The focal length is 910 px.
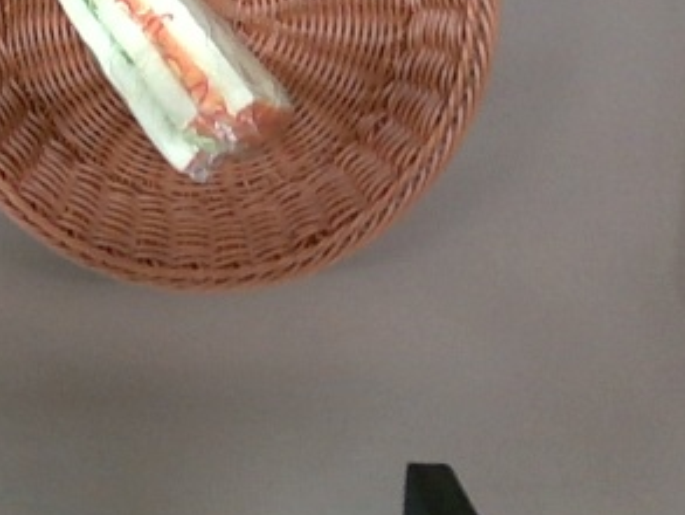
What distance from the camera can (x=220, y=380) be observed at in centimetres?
57.9

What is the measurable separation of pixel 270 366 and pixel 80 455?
14.0 centimetres

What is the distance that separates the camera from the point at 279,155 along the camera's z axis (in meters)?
0.512

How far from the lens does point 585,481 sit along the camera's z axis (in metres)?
0.639

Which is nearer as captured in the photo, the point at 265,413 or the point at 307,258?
the point at 307,258

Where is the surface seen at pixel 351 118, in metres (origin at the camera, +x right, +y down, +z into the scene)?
(0.004, -0.078, 0.508)

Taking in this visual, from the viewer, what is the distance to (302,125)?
50.5 cm

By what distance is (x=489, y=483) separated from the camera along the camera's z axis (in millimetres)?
631

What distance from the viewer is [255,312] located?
1.849ft

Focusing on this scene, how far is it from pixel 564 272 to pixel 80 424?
319 mm

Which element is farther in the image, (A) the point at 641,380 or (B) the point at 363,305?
(A) the point at 641,380

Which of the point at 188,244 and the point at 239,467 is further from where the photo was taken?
the point at 239,467

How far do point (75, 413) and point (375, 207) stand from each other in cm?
24.5

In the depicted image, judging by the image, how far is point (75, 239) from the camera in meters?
0.474

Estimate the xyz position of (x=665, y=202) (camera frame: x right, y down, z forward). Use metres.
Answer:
(0.188, -0.034, 0.567)

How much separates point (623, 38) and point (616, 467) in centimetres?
28.3

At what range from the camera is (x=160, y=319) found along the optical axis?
558mm

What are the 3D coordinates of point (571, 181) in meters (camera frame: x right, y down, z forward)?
(0.132, -0.046, 0.555)

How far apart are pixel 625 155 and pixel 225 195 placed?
9.21 inches

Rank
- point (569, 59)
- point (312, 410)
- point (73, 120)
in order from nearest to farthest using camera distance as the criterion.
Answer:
point (73, 120)
point (569, 59)
point (312, 410)

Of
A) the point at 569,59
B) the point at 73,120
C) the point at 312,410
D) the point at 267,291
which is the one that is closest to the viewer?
the point at 73,120

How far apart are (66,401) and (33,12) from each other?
0.817ft

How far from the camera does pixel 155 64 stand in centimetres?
39.5
